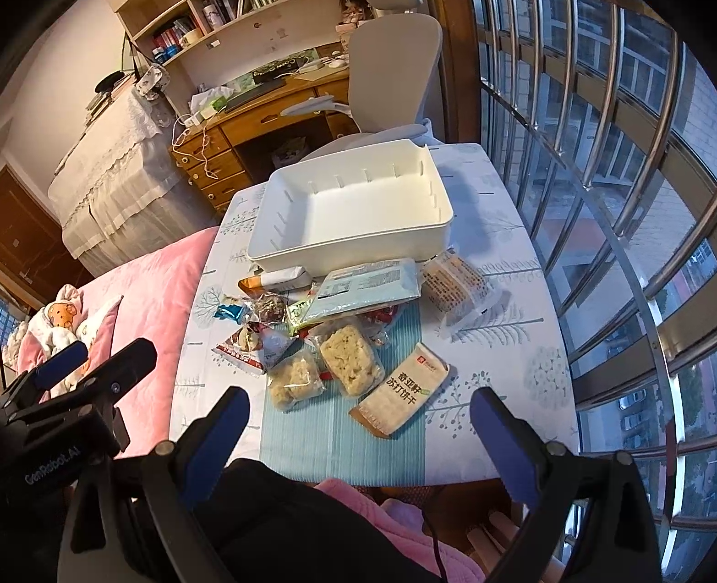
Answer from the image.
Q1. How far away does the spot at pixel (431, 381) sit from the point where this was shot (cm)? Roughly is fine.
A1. 32 cm from the camera.

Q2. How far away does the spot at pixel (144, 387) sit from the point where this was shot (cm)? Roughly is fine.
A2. 61 cm from the camera.

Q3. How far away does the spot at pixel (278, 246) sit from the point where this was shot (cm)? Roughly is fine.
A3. 51 cm from the camera.

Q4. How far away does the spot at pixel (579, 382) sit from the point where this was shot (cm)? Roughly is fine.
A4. 46 cm from the camera.

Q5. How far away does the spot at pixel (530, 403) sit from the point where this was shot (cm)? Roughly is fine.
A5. 29 cm from the camera.

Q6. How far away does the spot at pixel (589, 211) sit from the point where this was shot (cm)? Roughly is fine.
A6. 37 cm from the camera.

